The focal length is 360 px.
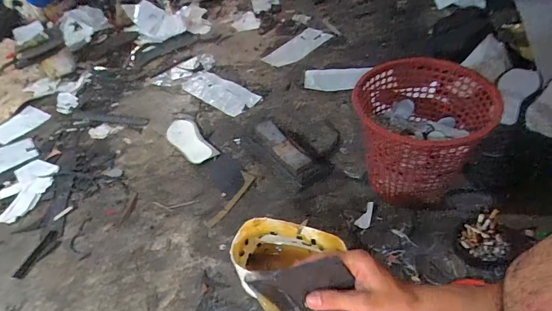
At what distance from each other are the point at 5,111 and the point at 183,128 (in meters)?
0.63

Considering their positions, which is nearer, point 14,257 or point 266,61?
point 14,257

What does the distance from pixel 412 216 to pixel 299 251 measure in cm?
25.3

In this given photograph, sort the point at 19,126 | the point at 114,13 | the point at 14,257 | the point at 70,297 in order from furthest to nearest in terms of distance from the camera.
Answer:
the point at 114,13 > the point at 19,126 > the point at 14,257 > the point at 70,297

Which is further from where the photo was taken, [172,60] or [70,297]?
[172,60]

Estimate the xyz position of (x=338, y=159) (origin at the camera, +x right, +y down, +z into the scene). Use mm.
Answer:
(160, 10, 928)

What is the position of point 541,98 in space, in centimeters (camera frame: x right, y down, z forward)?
(57.0, -12.2, 78.0)

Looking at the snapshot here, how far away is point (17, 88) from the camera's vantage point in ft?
4.41

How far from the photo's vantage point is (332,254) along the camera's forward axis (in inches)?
16.33

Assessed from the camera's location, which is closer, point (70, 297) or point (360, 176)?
point (70, 297)

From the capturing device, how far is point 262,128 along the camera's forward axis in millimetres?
956

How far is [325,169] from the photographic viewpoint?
34.44 inches

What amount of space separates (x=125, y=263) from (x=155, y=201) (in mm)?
168

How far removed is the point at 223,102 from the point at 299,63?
0.32 m

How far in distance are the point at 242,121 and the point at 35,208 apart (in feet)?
1.91

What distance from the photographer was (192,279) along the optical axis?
0.74 metres

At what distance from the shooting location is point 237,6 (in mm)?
1724

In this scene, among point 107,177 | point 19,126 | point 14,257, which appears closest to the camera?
point 14,257

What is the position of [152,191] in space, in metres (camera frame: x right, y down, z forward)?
(-0.315, 0.090, 0.922)

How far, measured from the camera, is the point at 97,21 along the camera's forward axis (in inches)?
65.28

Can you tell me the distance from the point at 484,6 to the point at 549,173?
33.22 inches

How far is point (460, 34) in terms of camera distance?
1.33m

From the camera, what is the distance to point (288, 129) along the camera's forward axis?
1.02 metres
